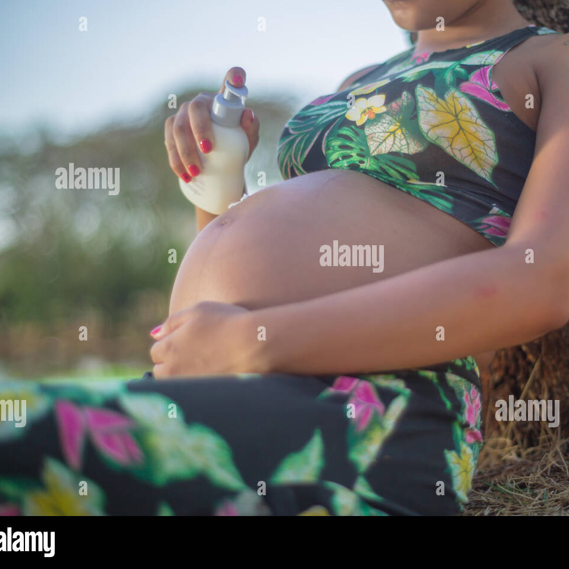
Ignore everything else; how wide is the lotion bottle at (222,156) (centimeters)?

Roughly 5.8 cm.

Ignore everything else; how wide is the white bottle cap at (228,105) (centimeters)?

Roughly 3.7 cm.

